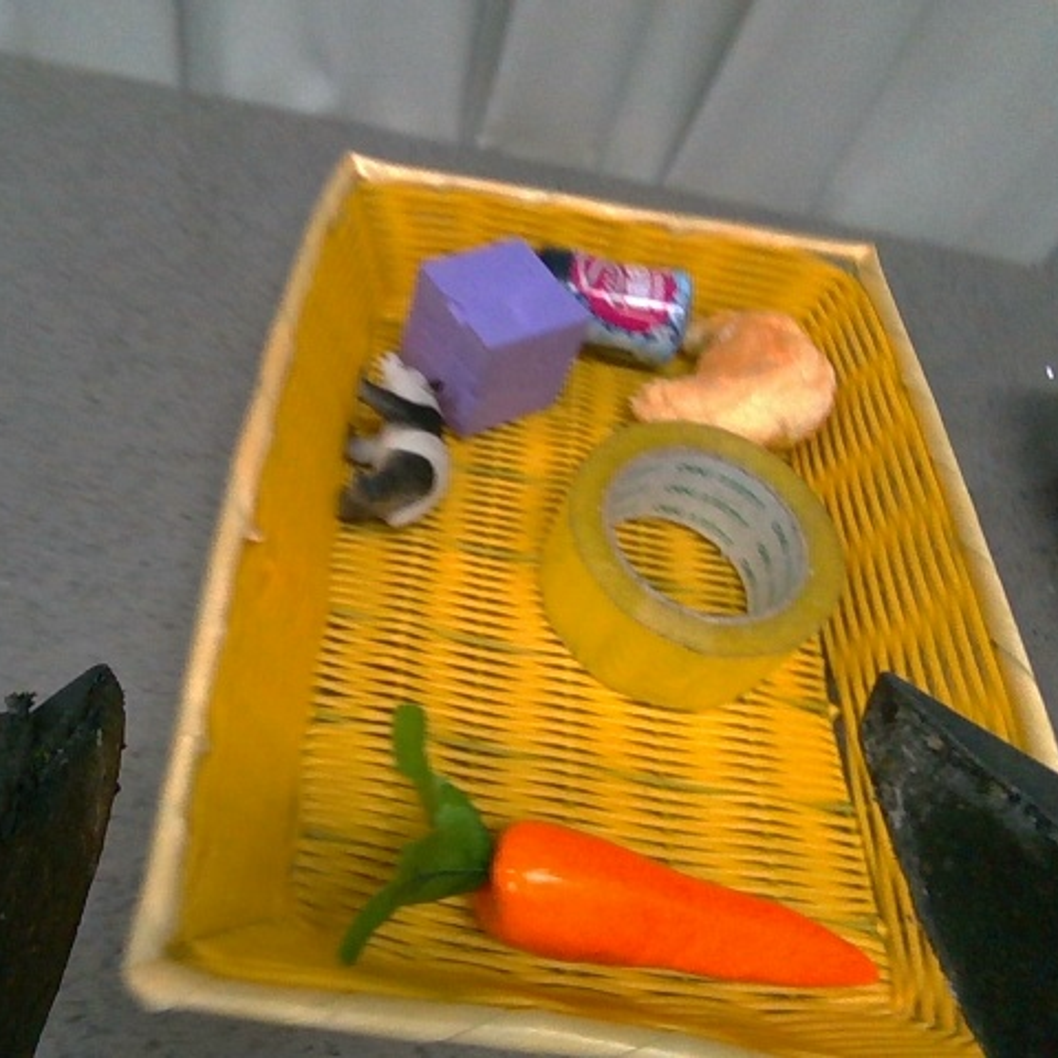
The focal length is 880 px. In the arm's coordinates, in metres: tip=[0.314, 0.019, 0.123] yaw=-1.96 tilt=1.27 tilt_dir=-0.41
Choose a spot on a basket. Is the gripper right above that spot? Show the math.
Basket: at (331, 622)
Where the gripper would land: (372, 1036)
Gap right in the image ≈ -0.018 m
Gap up in the image ≈ 0.159 m
Image right, in the arm's axes = (cos(yaw), sin(yaw)) = (cos(-1.96), sin(-1.96)) = (-0.379, -0.925)
Image up, in the arm's axes = (-sin(yaw), cos(yaw)) = (0.925, -0.379)
Move = gap right × image right + gap up × image up = -0.018 × (-0.379, -0.925) + 0.159 × (0.925, -0.379) = (0.154, -0.044) m
Goal = tip + move = (0.314, 0.019) + (0.154, -0.044) = (0.468, -0.025) m
Distance to move = √(0.154² + (-0.044)²) = 0.160 m
Lined up (within 0.02 m)? 0.160 ≥ 0.02, so no
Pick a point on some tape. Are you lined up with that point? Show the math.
Tape: at (664, 651)
Where the gripper would land: (372, 1036)
Gap right in the image ≈ 0.102 m
Gap up in the image ≈ 0.131 m
Image right, in the arm's axes = (cos(yaw), sin(yaw)) = (cos(-1.96), sin(-1.96)) = (-0.379, -0.925)
Image up, in the arm's axes = (-sin(yaw), cos(yaw)) = (0.925, -0.379)
Move = gap right × image right + gap up × image up = 0.102 × (-0.379, -0.925) + 0.131 × (0.925, -0.379) = (0.083, -0.144) m
Goal = tip + move = (0.314, 0.019) + (0.083, -0.144) = (0.397, -0.125) m
Distance to move = √(0.083² + (-0.144)²) = 0.166 m
Lined up (within 0.02 m)? 0.166 ≥ 0.02, so no
